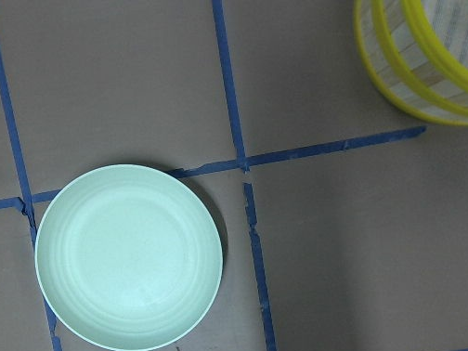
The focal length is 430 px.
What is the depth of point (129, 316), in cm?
47.9
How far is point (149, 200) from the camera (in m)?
0.463
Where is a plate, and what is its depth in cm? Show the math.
Pixel: (128, 253)
Opposite edges: (61, 191), (195, 324)
Apparent size = √((195 - 61)² + (324 - 191)²) = 189 px
Actual size ≈ 19.9 cm
Distance from the camera = focal length · actual size / apparent size = 430 · 19.9 / 189 = 45.3 cm
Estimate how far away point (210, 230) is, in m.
0.445
